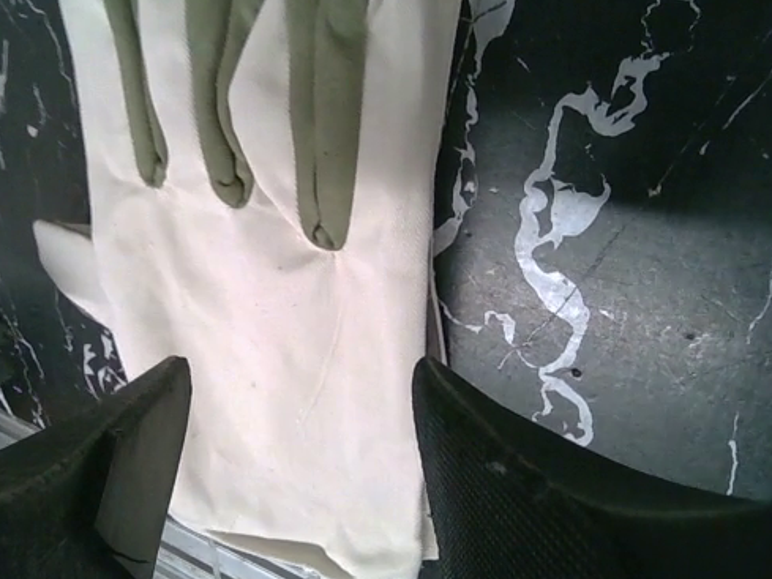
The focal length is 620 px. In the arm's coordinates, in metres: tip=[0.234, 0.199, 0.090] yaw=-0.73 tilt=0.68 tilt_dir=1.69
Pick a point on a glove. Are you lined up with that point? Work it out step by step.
Glove: at (264, 111)
Spot straight below the gripper: (393, 289)
Error right in the picture ≈ -0.042 m
Error up in the picture ≈ 0.051 m
Picture right, in the arm's axes = (cos(yaw), sin(yaw)) = (cos(-0.73), sin(-0.73)) = (0.745, -0.667)
Picture up, in the arm's axes = (-sin(yaw), cos(yaw)) = (0.667, 0.745)
Move = error right × picture right + error up × picture up = -0.042 × (0.745, -0.667) + 0.051 × (0.667, 0.745) = (0.003, 0.066) m
New position = tip + move = (0.234, 0.199) + (0.003, 0.066) = (0.237, 0.265) m
Distance to move = √(0.003² + 0.066²) = 0.066 m
Lined up (within 0.02 m)? 0.066 ≥ 0.02, so no
